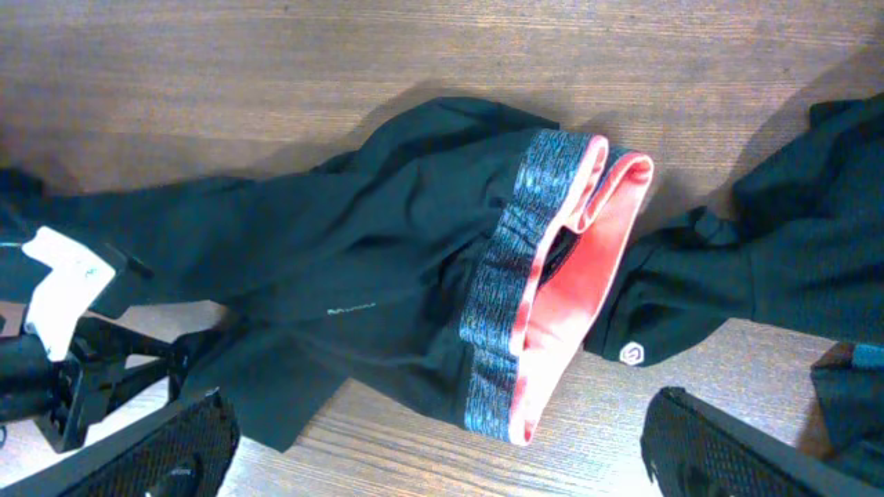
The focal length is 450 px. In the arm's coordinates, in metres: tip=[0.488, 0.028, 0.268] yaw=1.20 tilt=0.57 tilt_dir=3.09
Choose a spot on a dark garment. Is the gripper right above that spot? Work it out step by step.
Dark garment: pixel (781, 268)
Spot straight below the gripper: (506, 328)
Offset right in the picture ≈ 0.179 m
Offset up in the picture ≈ 0.044 m
Picture right, in the arm's axes = (cos(yaw), sin(yaw)) = (cos(1.20), sin(1.20)) = (0.362, 0.932)
Picture up, in the arm's axes = (-sin(yaw), cos(yaw)) = (-0.932, 0.362)
Move = offset right * picture right + offset up * picture up = 0.179 * (0.362, 0.932) + 0.044 * (-0.932, 0.362) = (0.024, 0.183) m
Target = tip + move = (0.488, 0.028) + (0.024, 0.183) = (0.512, 0.211) m
Distance to move = sqrt(0.024^2 + 0.183^2) = 0.185 m
Lined up (within 0.02 m)? 0.185 >= 0.02, so no
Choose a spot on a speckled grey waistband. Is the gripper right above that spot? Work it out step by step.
Speckled grey waistband: pixel (554, 153)
Spot straight below the gripper: (506, 328)
Offset right in the picture ≈ 0.036 m
Offset up in the picture ≈ 0.115 m
Picture right, in the arm's axes = (cos(yaw), sin(yaw)) = (cos(1.20), sin(1.20)) = (0.362, 0.932)
Picture up, in the arm's axes = (-sin(yaw), cos(yaw)) = (-0.932, 0.362)
Move = offset right * picture right + offset up * picture up = 0.036 * (0.362, 0.932) + 0.115 * (-0.932, 0.362) = (-0.094, 0.075) m
Target = tip + move = (0.488, 0.028) + (-0.094, 0.075) = (0.394, 0.103) m
Distance to move = sqrt((-0.094)^2 + 0.075^2) = 0.120 m
Lined up (within 0.02 m)? 0.120 >= 0.02, so no
